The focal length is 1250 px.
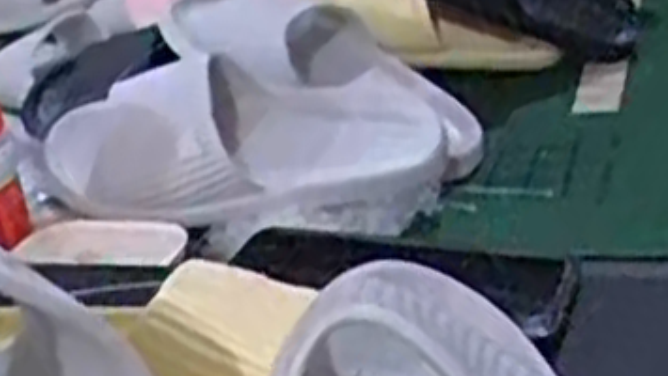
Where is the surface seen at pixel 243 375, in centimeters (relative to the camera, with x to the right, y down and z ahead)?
(-3.2, 6.6, 45.0)

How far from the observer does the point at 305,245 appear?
624mm

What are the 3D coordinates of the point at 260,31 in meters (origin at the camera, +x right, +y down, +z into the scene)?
(-0.058, -0.125, 0.994)

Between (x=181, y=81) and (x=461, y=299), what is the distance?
0.442 metres

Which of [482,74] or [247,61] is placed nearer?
[247,61]

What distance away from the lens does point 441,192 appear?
912 mm

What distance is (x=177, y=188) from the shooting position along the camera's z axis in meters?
0.874

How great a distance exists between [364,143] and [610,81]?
12.68 inches

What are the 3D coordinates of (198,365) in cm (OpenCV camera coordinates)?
(-4.8, 6.3, 45.1)

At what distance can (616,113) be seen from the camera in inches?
42.04

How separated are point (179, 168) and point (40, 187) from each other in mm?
154

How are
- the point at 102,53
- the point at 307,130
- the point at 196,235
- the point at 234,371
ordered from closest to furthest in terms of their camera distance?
the point at 234,371, the point at 196,235, the point at 307,130, the point at 102,53

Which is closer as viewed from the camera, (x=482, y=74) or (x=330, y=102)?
(x=330, y=102)

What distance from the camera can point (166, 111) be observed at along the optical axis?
2.861 feet

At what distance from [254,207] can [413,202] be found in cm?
11.4

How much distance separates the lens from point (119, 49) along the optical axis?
1.076m

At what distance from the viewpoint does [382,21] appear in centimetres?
116.3

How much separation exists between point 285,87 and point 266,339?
0.542 meters

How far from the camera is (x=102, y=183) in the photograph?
89.4 centimetres

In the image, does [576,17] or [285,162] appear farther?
[576,17]

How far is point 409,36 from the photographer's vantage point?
3.791ft

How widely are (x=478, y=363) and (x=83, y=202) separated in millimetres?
556

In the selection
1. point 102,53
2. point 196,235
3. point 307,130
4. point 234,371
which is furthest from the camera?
point 102,53
